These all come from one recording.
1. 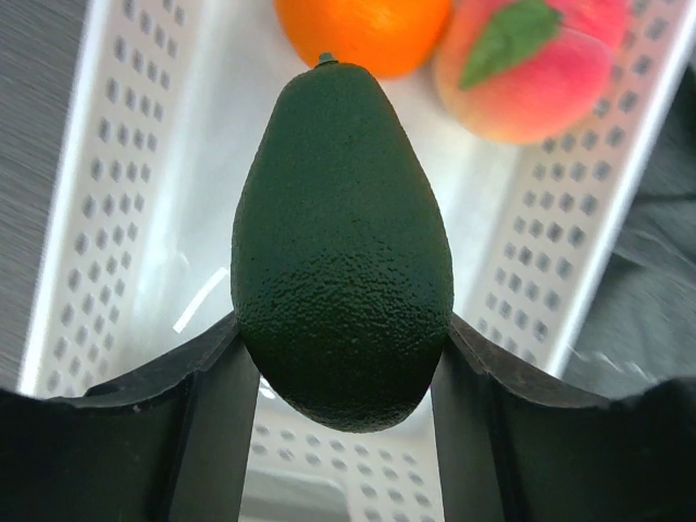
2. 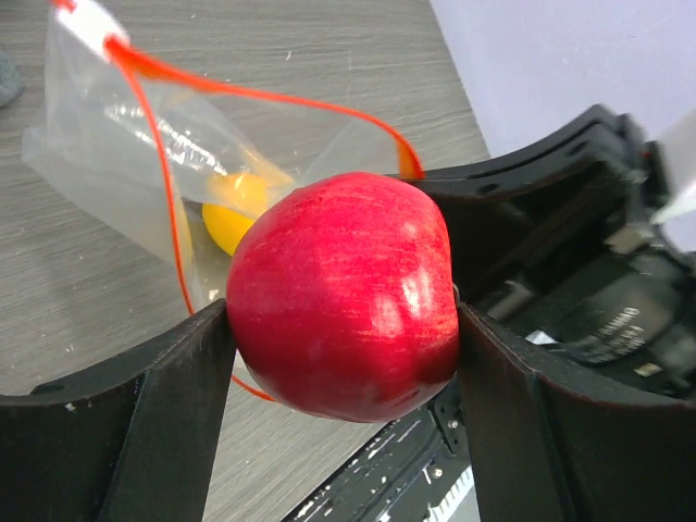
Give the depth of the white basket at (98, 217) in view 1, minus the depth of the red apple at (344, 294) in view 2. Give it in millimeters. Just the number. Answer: 67
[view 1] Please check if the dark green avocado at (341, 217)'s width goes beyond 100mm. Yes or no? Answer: No
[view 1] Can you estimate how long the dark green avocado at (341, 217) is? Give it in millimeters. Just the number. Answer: 98
